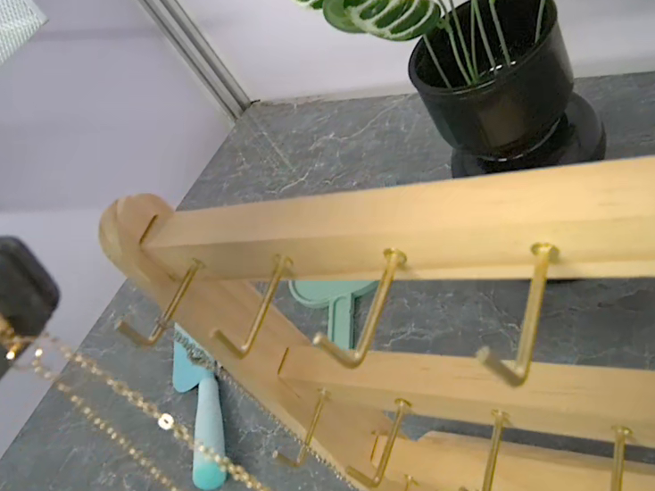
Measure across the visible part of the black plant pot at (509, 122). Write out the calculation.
Actual span ≈ 7.9 cm
Edge pixels: (433, 120), (570, 67)
Span in the image = √((570 − 433)² + (120 − 67)²) = 147 px
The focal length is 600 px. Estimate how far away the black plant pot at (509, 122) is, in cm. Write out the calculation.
Distance = focal length × actual span / span in the image = 600 × 7.9 / 147 = 32.2 cm
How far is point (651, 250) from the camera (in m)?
0.12
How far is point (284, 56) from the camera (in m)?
0.80
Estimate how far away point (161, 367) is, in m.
0.61
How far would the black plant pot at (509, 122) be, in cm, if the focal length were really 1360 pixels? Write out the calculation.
Distance = focal length × actual span / span in the image = 1360 × 7.9 / 147 = 73.1 cm
